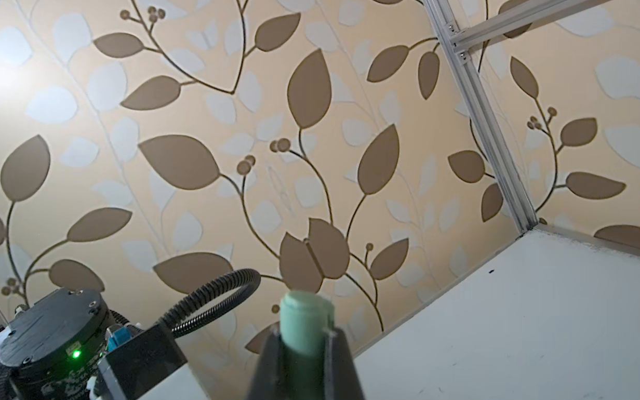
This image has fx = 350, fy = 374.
Operator: Please report how much more distance separates the camera from point x=490, y=150 than from point x=574, y=177.
Robot: 132 millimetres
Operator: What's the depth of point x=37, y=357 in this frame?
Robot: 208 millimetres
Operator: Would you say point x=398, y=28 sits under 400 millimetres away from the camera? (Y/N)
Robot: N
Operator: I'm checking: point x=420, y=360 further than 1000 millimetres from the camera? (Y/N)
Robot: N
Operator: Which is closer to the camera if you compare point x=377, y=40 and point x=125, y=42?
Robot: point x=125, y=42
